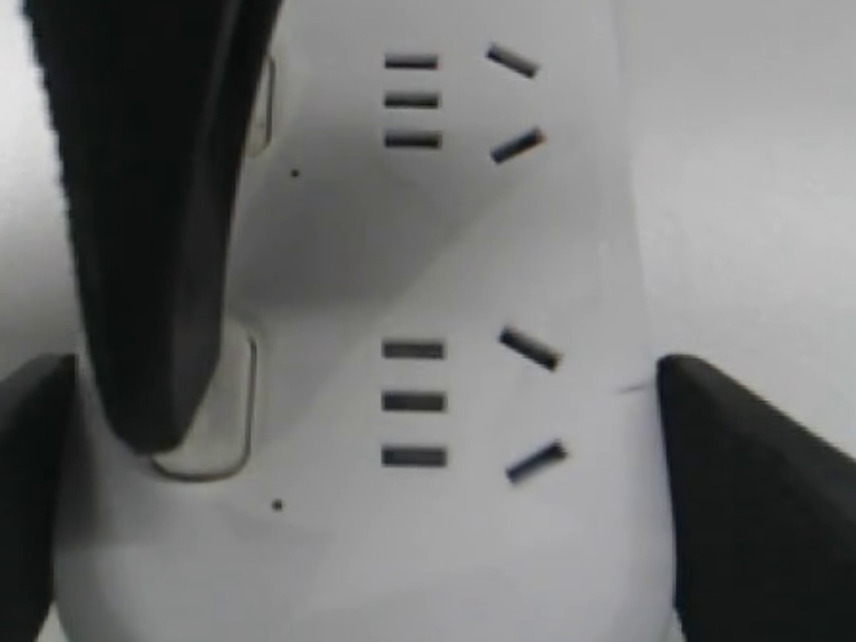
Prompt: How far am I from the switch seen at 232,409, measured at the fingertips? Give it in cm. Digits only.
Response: 2

